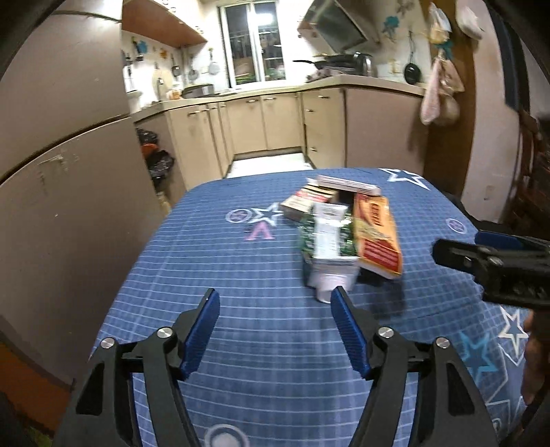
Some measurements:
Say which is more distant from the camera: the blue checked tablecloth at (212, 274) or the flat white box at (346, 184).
Farther: the flat white box
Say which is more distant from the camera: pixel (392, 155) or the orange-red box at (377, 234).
Farther: pixel (392, 155)
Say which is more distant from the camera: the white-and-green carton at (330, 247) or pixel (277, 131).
Farther: pixel (277, 131)
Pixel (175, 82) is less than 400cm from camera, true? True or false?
true
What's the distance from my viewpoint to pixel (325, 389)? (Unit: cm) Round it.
13cm from the camera.
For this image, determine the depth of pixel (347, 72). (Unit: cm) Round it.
I'd estimate 103cm.
